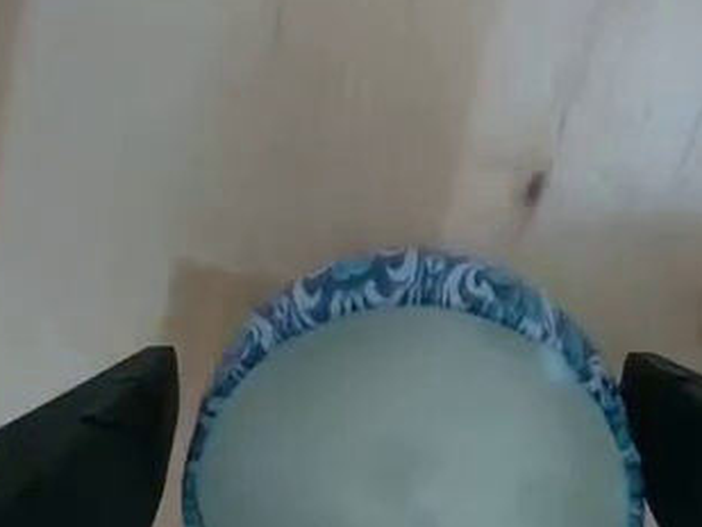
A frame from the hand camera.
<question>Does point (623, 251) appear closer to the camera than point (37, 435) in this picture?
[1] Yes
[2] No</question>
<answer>2</answer>
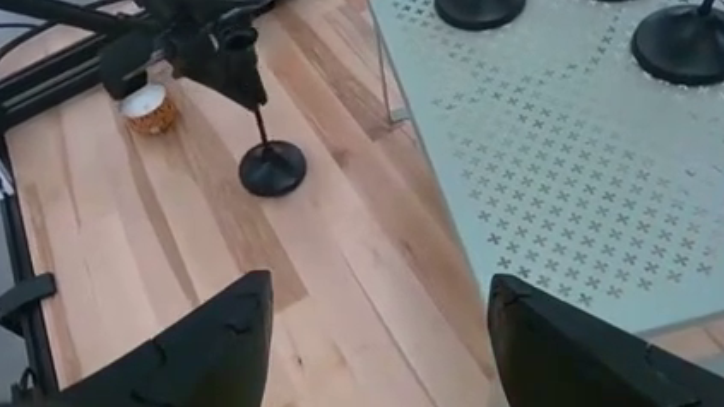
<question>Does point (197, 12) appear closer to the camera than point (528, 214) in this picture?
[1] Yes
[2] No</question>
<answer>2</answer>
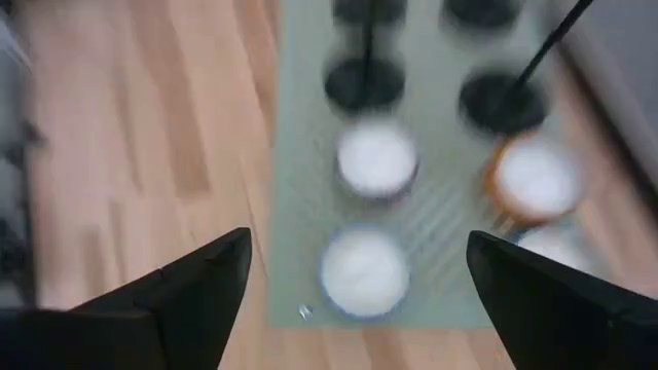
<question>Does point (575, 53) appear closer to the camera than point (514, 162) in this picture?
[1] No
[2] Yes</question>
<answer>1</answer>
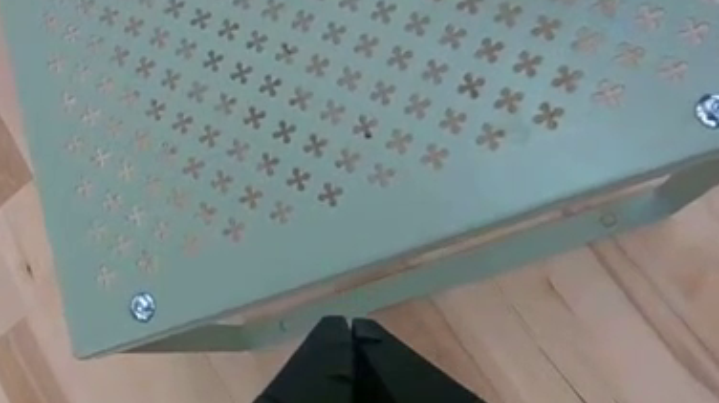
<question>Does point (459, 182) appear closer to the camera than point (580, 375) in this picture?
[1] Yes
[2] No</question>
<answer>1</answer>
